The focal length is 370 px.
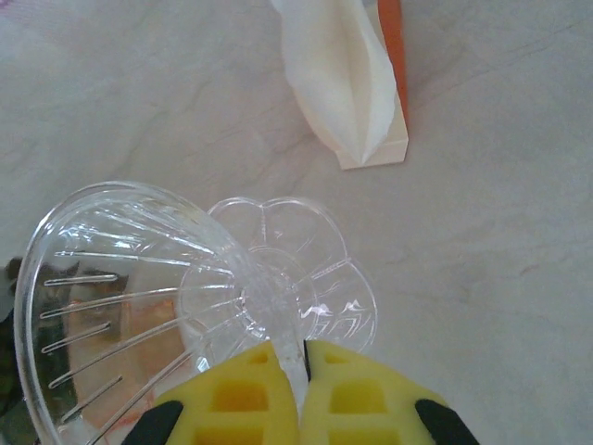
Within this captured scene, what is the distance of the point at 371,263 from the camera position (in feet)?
0.825

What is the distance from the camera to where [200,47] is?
13.71 inches

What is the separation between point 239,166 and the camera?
0.309 meters

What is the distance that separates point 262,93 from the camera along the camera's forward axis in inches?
12.20

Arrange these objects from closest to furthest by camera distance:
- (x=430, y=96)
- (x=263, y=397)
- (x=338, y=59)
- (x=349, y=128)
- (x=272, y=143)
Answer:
1. (x=263, y=397)
2. (x=338, y=59)
3. (x=349, y=128)
4. (x=430, y=96)
5. (x=272, y=143)

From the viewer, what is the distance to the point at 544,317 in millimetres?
205

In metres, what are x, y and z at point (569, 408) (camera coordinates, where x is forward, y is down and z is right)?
(0.195, 0.100, 0.150)

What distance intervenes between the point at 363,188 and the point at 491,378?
0.142 metres

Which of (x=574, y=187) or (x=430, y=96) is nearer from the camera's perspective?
(x=574, y=187)

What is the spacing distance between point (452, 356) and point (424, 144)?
138 millimetres

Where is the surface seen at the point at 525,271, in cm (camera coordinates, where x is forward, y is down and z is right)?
(21.2, 2.8, 13.8)

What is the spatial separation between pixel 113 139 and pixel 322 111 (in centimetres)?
26.1

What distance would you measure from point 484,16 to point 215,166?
22.9cm

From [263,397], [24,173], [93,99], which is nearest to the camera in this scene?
[263,397]

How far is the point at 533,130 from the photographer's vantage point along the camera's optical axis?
0.725ft

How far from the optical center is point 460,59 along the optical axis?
0.245 metres

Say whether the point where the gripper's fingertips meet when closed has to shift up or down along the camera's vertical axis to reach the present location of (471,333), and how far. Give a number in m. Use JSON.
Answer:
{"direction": "down", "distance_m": 0.031}

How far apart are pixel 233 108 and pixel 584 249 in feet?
0.894

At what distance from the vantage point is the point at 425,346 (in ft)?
0.753

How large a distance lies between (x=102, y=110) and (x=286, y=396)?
0.422 metres

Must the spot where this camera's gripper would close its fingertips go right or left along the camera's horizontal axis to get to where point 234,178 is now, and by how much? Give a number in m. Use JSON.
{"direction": "left", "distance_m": 0.050}

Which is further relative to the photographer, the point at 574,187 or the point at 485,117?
the point at 485,117

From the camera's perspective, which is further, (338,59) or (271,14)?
(271,14)

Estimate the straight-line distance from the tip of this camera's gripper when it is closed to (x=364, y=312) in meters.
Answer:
0.163

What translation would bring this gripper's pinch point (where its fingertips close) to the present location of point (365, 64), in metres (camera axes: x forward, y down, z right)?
(0.103, -0.121, 0.038)

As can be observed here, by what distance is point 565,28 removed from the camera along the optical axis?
0.221m

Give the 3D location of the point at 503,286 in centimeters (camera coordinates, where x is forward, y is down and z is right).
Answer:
(21.6, 3.8, 12.7)
